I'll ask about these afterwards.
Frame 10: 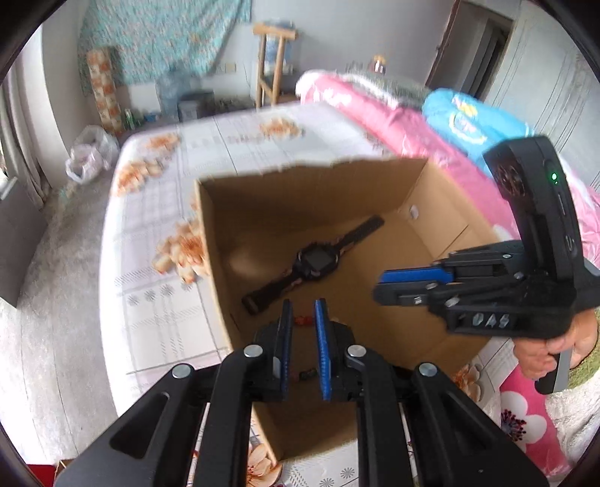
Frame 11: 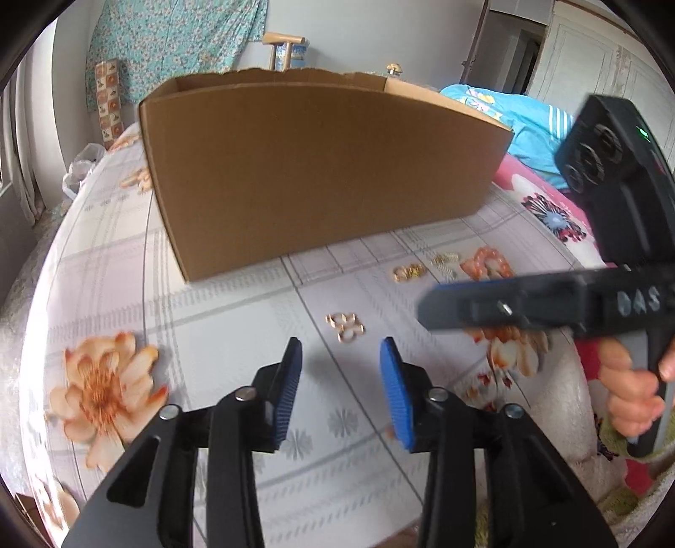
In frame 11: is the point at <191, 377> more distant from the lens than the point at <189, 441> yes
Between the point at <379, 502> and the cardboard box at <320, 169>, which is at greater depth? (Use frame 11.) the cardboard box at <320, 169>
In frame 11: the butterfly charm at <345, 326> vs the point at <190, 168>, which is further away the butterfly charm at <345, 326>
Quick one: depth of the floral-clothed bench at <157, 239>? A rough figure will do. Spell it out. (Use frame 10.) two hundred sixty-six millimetres
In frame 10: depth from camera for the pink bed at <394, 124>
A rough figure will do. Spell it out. four hundred ninety-two millimetres
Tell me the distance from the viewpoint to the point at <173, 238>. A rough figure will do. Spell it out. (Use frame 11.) one hundred seventeen millimetres
